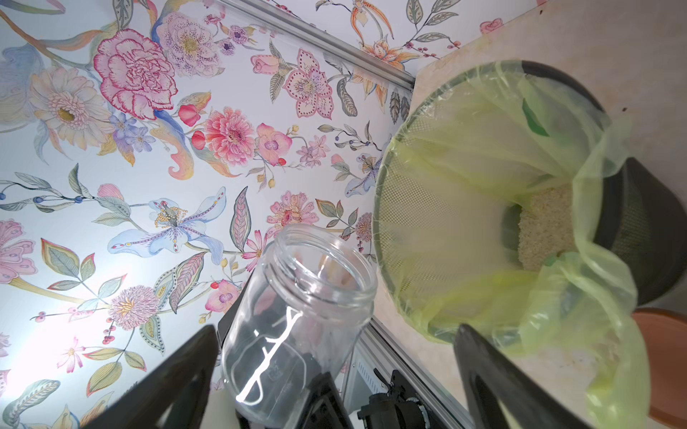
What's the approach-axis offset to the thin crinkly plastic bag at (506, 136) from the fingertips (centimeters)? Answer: Around 20.7 centimeters.
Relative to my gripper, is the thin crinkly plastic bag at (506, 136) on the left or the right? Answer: Right.
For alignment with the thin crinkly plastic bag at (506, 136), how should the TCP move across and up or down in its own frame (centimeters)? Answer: Right: 18.7 centimeters, up: 3.4 centimeters.
